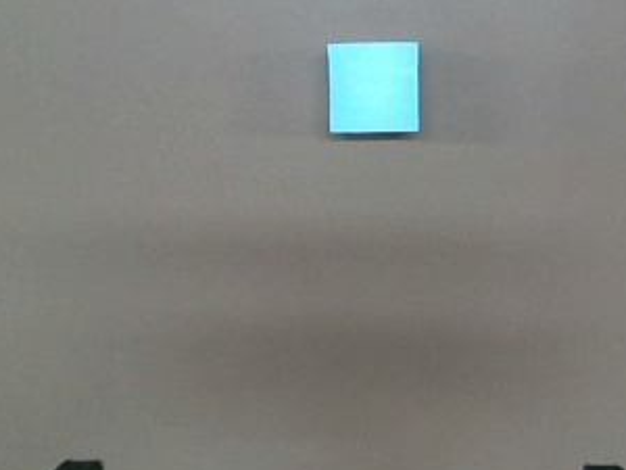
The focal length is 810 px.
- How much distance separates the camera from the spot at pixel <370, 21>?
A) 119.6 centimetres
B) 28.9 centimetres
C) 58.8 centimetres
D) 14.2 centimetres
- C
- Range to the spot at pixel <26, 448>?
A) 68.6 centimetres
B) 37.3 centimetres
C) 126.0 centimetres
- A
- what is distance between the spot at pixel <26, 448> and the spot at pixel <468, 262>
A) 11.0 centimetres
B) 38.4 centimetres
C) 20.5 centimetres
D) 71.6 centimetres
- B
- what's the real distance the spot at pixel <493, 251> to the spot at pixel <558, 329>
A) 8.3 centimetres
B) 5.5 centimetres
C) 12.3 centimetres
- A
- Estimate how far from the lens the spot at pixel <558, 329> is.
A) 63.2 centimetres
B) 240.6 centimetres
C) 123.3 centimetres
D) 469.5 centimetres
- A
